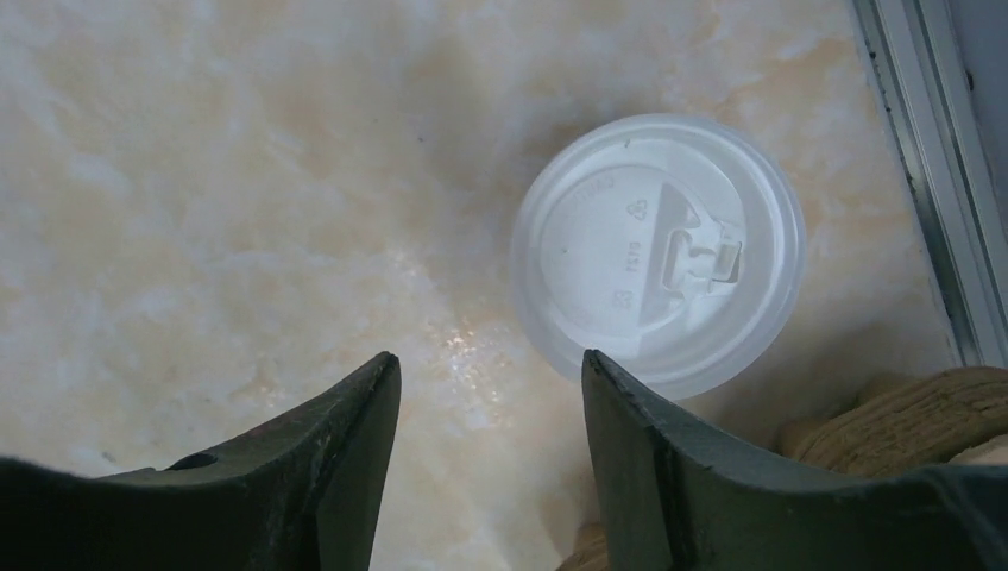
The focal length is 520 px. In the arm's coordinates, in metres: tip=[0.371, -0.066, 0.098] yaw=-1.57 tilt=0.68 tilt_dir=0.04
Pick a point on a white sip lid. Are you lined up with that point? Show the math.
White sip lid: pixel (660, 237)
Spot straight below the gripper: (498, 303)
Error right in the image ≈ 0.057 m
Error up in the image ≈ 0.033 m
Image right, in the arm's axes = (cos(yaw), sin(yaw)) = (cos(-1.57), sin(-1.57)) = (0.001, -1.000)
Image up, in the arm's axes = (-sin(yaw), cos(yaw)) = (1.000, 0.001)
Move = error right × image right + error up × image up = 0.057 × (0.001, -1.000) + 0.033 × (1.000, 0.001) = (0.033, -0.057) m
Goal = tip + move = (0.371, -0.066) + (0.033, -0.057) = (0.404, -0.123) m
Length of the move = √(0.033² + (-0.057)²) = 0.066 m
Lined up (within 0.02 m)? 0.066 ≥ 0.02, so no
